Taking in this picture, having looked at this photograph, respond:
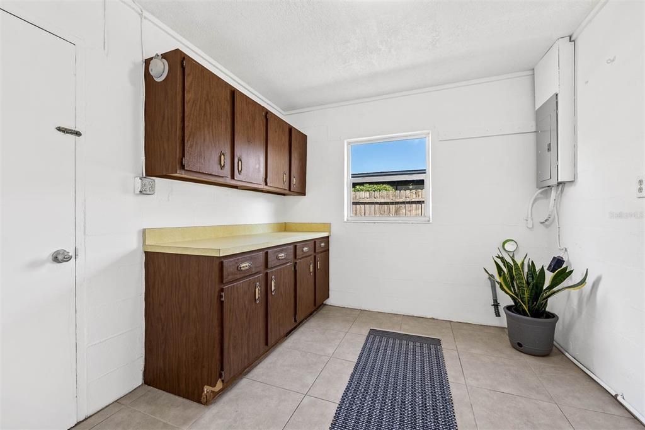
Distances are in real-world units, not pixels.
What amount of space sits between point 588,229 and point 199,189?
3.11 metres

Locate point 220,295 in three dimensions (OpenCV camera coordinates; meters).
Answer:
(-0.64, 0.50, 1.67)

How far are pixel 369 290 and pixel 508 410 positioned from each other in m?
1.79

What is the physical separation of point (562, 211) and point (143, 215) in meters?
3.45

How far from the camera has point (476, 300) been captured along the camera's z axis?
2.86m

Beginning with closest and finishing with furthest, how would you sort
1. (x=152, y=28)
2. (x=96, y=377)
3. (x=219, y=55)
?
1. (x=96, y=377)
2. (x=152, y=28)
3. (x=219, y=55)

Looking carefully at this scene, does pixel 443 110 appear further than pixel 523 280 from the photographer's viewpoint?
Yes

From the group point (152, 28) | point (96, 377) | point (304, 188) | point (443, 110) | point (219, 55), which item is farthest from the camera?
point (304, 188)

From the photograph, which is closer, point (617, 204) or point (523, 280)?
point (617, 204)

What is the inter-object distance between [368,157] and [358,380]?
246 centimetres

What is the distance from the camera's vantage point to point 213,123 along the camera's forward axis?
79.3 inches

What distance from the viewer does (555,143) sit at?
7.46 feet

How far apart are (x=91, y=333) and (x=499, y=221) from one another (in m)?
3.50

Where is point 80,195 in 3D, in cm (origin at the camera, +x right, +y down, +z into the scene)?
(-139, -11, 153)

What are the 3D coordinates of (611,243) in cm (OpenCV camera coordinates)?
(191, 19, 177)

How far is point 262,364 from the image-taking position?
6.87 ft

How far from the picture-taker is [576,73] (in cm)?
218

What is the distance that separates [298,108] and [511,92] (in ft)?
8.08

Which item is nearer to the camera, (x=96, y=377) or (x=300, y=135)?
(x=96, y=377)

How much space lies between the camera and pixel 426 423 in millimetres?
1495

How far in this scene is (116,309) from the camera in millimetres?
1709

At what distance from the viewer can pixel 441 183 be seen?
3.01 meters

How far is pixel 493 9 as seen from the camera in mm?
1895
